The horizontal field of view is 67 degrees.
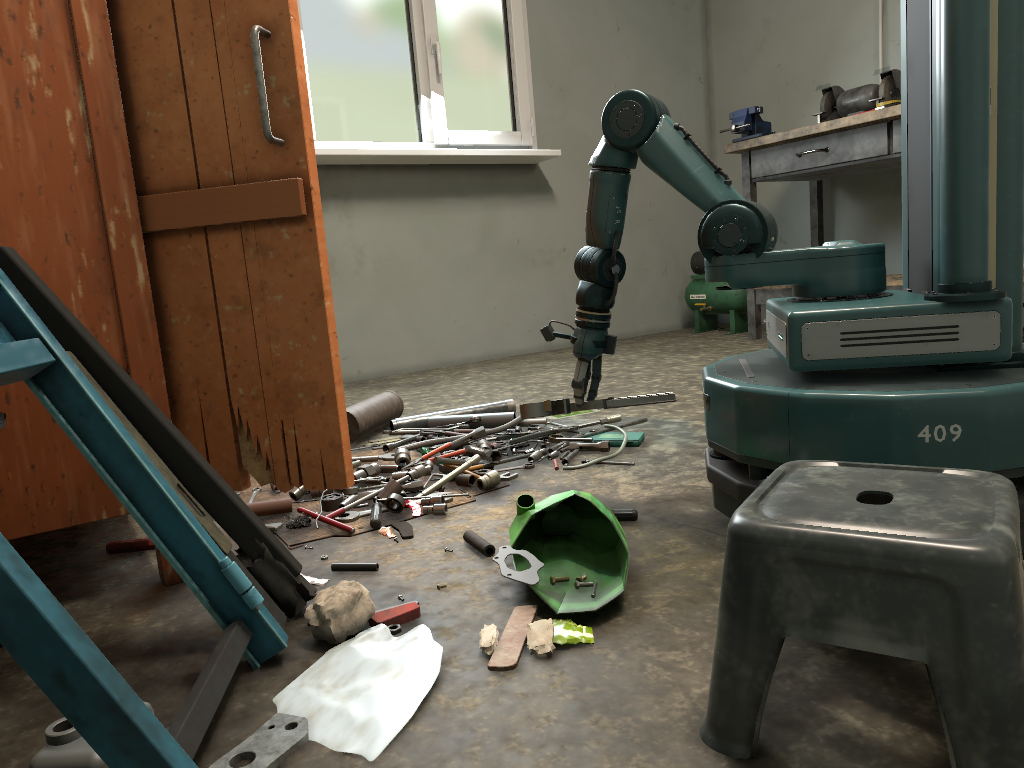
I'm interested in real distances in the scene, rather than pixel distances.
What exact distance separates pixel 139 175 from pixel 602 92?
3.150 metres

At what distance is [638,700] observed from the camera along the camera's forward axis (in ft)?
2.454

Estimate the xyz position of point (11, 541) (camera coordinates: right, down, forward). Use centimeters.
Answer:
(-93.6, 29.5, 143.3)

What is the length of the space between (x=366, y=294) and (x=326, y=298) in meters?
2.243

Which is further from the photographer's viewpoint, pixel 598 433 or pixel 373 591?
pixel 598 433

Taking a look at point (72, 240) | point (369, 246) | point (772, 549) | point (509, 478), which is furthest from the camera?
point (369, 246)

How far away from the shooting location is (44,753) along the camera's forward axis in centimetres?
65.8

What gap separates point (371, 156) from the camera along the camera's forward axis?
302.1cm

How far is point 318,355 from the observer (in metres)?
1.086

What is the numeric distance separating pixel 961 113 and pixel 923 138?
14.9cm

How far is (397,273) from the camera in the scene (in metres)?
3.341

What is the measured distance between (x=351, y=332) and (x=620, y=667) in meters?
2.618

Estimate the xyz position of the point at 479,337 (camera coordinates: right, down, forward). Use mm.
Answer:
(-152, -218, 3588)

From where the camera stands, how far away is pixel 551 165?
12.214 ft

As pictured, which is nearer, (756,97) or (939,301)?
(939,301)

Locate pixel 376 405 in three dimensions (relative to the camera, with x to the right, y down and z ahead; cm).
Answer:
(-37.9, 6.0, 214.2)

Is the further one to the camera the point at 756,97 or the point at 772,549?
the point at 756,97

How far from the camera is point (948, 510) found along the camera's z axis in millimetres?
643

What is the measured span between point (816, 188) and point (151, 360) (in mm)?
3352

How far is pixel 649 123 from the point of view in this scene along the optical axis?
1143mm

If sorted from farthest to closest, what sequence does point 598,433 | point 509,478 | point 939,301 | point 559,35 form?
point 559,35 → point 598,433 → point 509,478 → point 939,301

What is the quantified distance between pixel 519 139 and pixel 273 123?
8.525 ft

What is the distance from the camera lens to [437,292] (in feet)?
11.324
